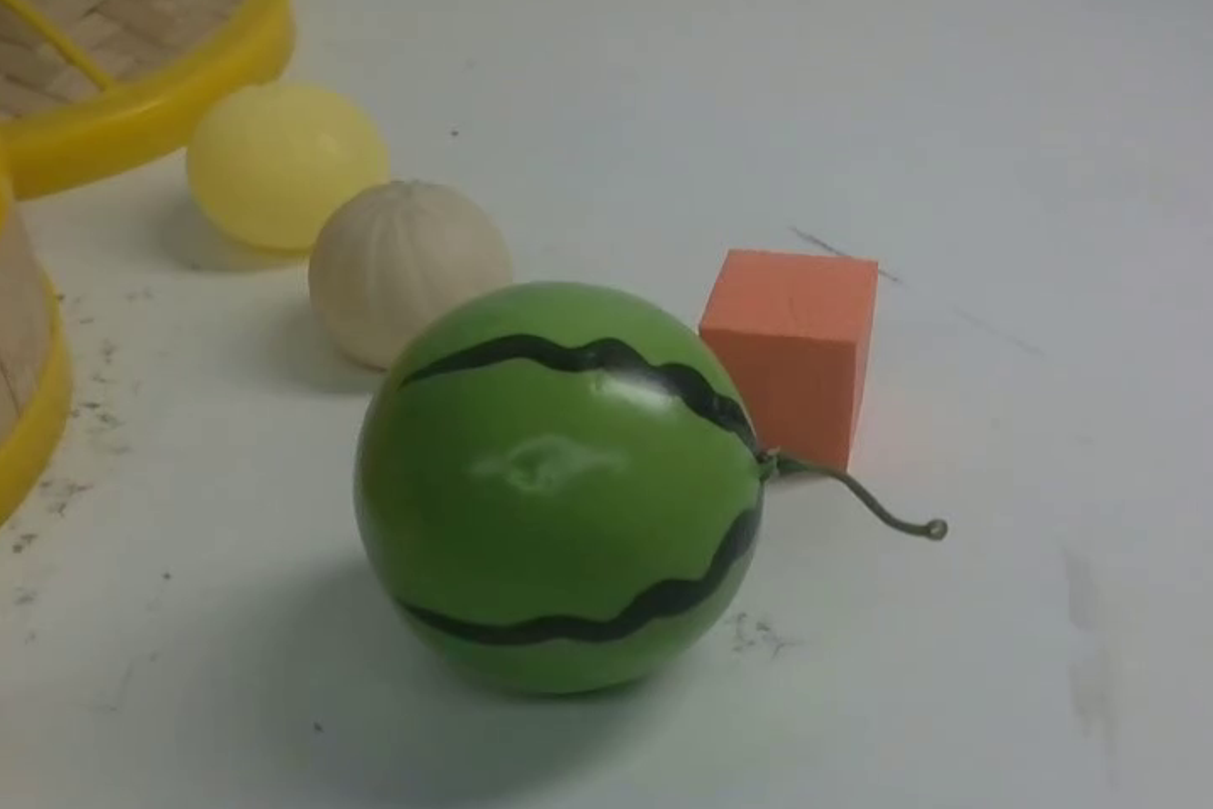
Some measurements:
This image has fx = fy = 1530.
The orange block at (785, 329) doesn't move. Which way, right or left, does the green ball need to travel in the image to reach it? right
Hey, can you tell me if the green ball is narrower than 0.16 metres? yes
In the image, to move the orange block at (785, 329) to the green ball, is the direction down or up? down
